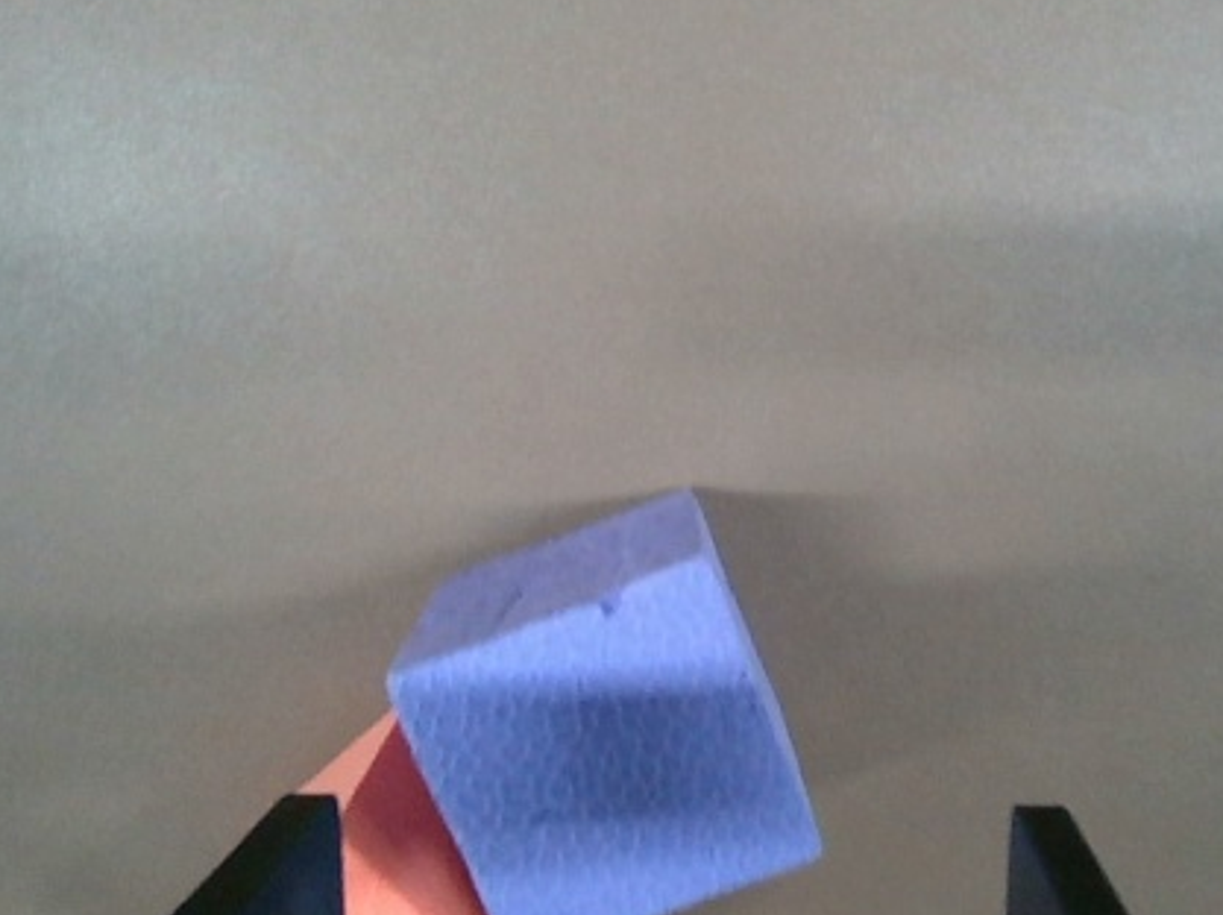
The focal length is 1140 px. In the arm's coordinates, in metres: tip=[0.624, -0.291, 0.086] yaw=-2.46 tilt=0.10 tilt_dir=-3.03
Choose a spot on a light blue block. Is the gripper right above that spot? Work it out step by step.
Light blue block: at (579, 687)
Spot straight below the gripper: (673, 775)
Gap right in the image: about -0.015 m
Gap up in the image: about 0.016 m
Image right, in the arm's axes = (cos(yaw), sin(yaw)) = (cos(-2.46), sin(-2.46)) = (-0.777, -0.630)
Image up, in the arm's axes = (-sin(yaw), cos(yaw)) = (0.630, -0.777)
Move = gap right * image right + gap up * image up = -0.015 * (-0.777, -0.630) + 0.016 * (0.630, -0.777) = (0.022, -0.003) m
New position = tip + move = (0.624, -0.291) + (0.022, -0.003) = (0.646, -0.294) m
Distance to move = sqrt(0.022^2 + (-0.003)^2) = 0.022 m
Lined up (within 0.02 m)? 0.022 >= 0.02, so no
